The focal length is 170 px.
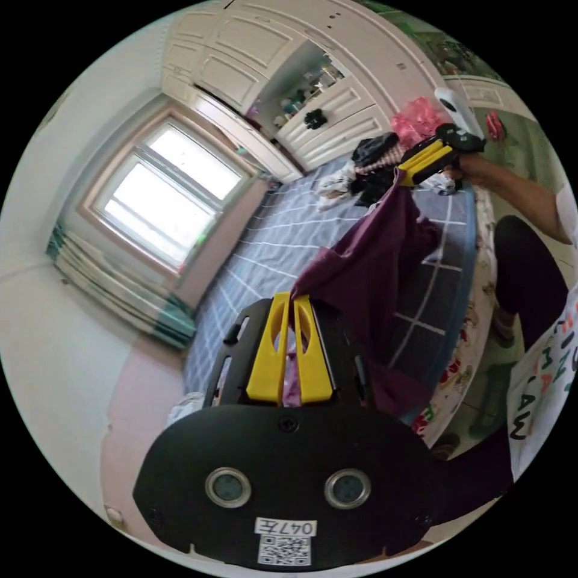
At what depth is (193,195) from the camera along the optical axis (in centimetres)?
170.7

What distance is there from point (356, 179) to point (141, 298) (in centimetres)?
211.9

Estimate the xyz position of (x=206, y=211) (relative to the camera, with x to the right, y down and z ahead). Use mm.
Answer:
(-1110, -1076, 1910)

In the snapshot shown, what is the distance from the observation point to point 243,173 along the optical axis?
1.878 meters

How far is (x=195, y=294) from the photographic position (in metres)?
1.850

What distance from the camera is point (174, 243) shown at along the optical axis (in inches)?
71.92

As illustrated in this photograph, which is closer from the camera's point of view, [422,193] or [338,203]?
[422,193]

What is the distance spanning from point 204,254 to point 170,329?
36.19 inches

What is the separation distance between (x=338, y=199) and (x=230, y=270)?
4.167 ft

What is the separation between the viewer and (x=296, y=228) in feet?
3.595

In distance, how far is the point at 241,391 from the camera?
0.060 m

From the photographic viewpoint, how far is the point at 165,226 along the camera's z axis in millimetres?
1717

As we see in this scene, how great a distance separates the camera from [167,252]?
5.922 feet

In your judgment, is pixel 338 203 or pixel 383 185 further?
pixel 338 203

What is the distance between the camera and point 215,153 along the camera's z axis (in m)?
1.620

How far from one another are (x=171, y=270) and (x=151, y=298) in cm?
40.8

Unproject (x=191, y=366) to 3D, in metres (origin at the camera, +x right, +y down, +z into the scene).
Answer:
(-0.887, 0.651, 1.273)

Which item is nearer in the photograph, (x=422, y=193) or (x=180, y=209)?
(x=422, y=193)

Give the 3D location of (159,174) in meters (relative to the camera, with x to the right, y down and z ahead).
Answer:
(-1.678, -1.514, 1.430)

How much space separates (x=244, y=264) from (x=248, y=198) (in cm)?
101.0

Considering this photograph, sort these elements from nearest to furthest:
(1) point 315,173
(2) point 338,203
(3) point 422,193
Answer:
(3) point 422,193
(2) point 338,203
(1) point 315,173

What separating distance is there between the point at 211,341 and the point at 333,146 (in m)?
1.824

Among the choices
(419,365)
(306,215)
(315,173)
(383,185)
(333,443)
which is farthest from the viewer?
(315,173)
